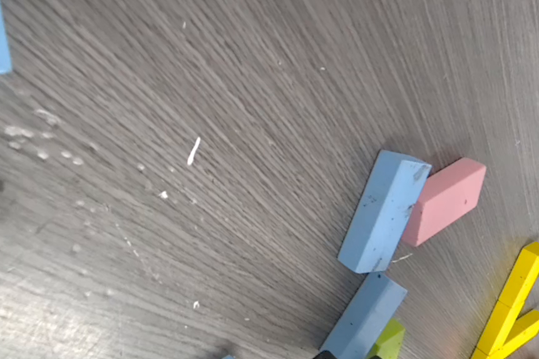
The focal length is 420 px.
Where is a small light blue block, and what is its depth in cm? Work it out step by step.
Pixel: (399, 172)
Edges: (357, 272), (407, 155)
Span in pixels = √((407 − 357)² + (272 − 155)²) = 127 px
Actual span ≈ 6.0 cm
Distance = focal length × actual span / span in pixels = 420 × 6.0 / 127 = 19.8 cm
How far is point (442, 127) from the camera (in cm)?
23.5
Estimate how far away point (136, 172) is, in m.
0.141
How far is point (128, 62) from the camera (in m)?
0.125
